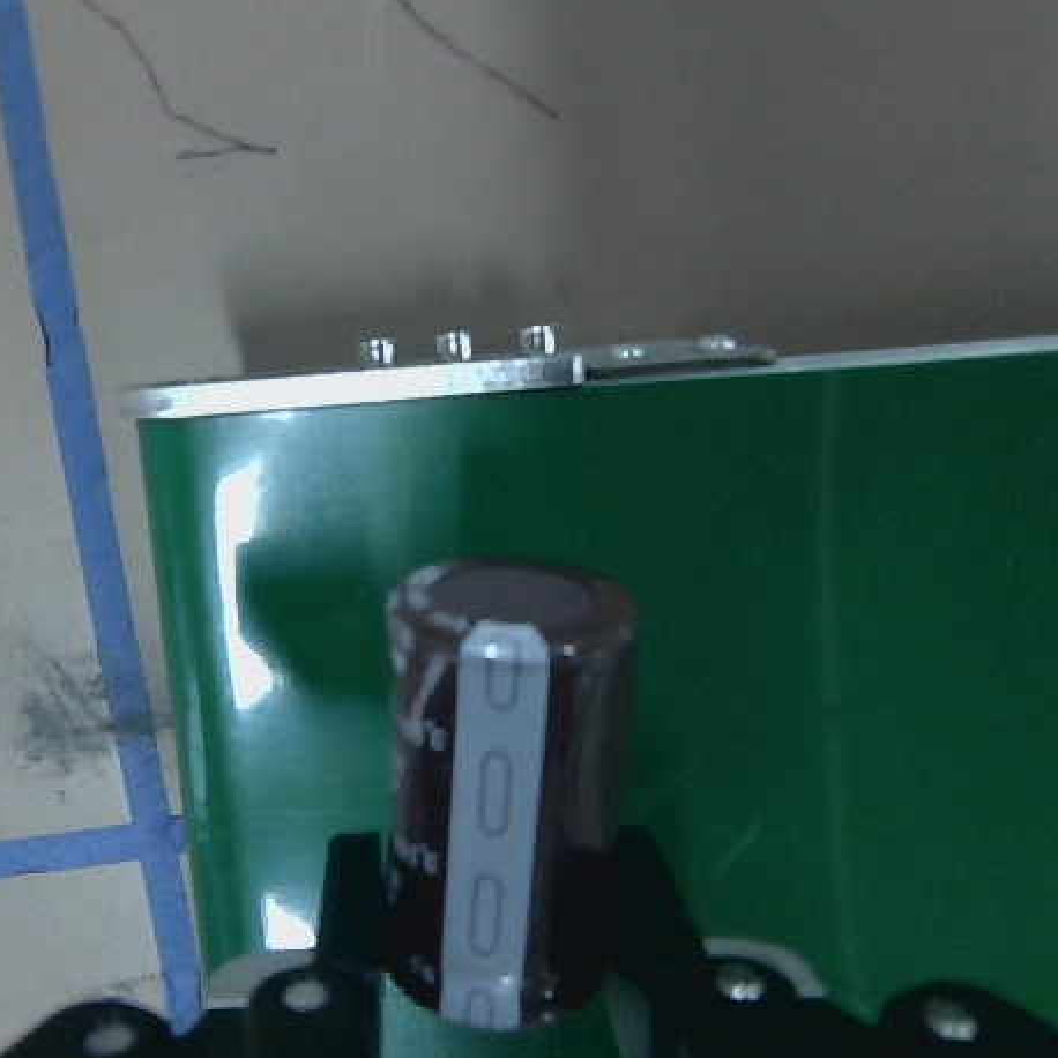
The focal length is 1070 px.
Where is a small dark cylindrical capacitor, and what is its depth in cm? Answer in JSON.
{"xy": [513, 654], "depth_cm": 12.3}
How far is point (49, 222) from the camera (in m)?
0.25
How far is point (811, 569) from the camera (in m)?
0.20
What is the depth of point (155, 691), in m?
0.27
